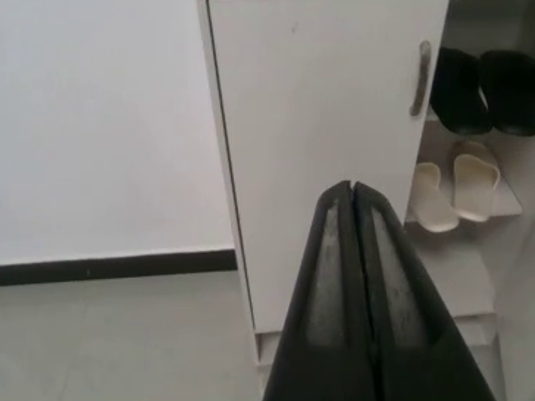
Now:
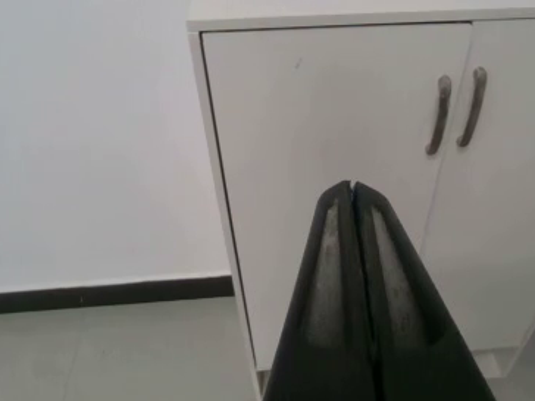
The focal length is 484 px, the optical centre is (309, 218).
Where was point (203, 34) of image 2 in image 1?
[209, 0]
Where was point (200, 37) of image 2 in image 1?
[207, 3]
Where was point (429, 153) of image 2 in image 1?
[413, 114]
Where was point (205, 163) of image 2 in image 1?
[207, 137]
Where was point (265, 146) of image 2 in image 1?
[264, 105]
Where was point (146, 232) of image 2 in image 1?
[151, 205]
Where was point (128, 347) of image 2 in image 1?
[133, 316]
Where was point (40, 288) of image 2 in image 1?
[50, 260]
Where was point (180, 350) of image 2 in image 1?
[182, 319]
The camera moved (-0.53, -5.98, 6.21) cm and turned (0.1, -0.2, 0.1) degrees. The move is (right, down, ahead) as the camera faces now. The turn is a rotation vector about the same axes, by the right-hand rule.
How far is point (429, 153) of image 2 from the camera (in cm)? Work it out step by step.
Same point in image 1: (413, 114)
Lens distortion: small
With the camera's turn undone = (413, 114) rotated by (-0.1, 0.2, -0.1) degrees = (415, 115)
Shift in y = 115 - 153 = -38 px
Pixels from centre = 115 - 218 = -103 px
Depth = (focal length × move down - pixels from centre × move ahead) / shift = (484 × (-5.98) - (-103) × 6.21) / (-38) = (-2894.32 - (-639.63)) / (-38) = -2254.69 / (-38) = 59.3 cm
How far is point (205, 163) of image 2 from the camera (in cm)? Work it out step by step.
Same point in image 1: (207, 137)
Lens distortion: small
With the camera's turn undone = (207, 137) rotated by (-0.1, 0.2, -0.1) degrees = (209, 138)
Shift in y = 138 - 163 = -25 px
Pixels from centre = 138 - 218 = -80 px
Depth = (focal length × move down - pixels from centre × move ahead) / shift = (484 × (-5.98) - (-80) × 6.21) / (-25) = (-2894.32 - (-496.8)) / (-25) = -2397.52 / (-25) = 95.9 cm
